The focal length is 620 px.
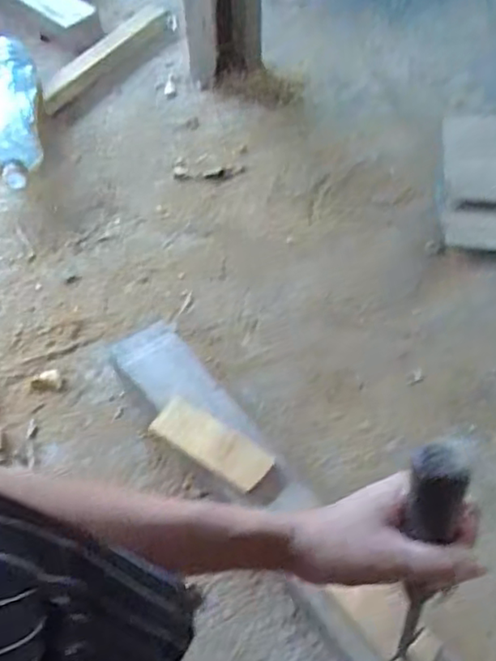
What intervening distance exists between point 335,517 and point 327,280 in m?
0.428

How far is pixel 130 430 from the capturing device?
0.668 meters

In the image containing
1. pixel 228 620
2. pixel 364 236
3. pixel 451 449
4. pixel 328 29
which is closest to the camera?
pixel 451 449

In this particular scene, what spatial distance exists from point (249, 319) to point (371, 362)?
0.151 metres

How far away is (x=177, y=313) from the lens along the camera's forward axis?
0.752 m

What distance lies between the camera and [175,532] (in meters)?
0.361

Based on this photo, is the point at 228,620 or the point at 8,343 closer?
the point at 228,620

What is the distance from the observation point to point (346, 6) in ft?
3.776

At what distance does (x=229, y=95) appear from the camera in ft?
3.217

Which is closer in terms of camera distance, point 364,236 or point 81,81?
point 364,236

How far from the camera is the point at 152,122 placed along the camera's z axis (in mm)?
975

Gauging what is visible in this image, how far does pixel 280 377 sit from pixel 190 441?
0.503 feet

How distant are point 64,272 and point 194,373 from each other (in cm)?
26.5

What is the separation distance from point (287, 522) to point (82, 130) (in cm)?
78.0

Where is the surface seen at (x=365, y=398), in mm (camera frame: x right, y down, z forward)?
(127, 74, 677)

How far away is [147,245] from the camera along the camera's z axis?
2.693 feet

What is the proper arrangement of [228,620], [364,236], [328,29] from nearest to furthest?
[228,620], [364,236], [328,29]

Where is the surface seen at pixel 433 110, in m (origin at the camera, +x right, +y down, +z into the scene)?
(0.283, -0.336, 0.954)

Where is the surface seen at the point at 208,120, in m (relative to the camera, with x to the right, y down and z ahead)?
(-0.061, -0.327, 0.973)

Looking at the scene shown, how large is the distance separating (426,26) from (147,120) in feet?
1.758

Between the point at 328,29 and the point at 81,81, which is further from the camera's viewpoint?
the point at 328,29

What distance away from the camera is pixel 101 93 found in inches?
39.78

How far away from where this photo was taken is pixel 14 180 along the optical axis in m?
0.848
